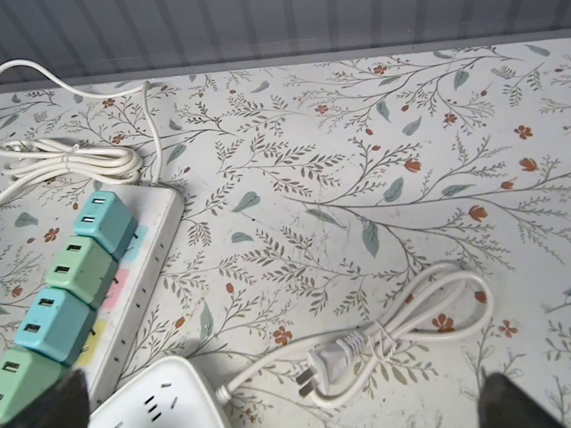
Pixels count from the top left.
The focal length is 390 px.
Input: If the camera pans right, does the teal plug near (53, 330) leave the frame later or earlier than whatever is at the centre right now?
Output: earlier
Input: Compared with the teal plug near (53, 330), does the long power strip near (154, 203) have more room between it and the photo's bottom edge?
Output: yes
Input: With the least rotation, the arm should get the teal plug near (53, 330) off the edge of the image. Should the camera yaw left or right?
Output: right
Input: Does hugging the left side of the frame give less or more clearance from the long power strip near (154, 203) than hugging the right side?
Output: less
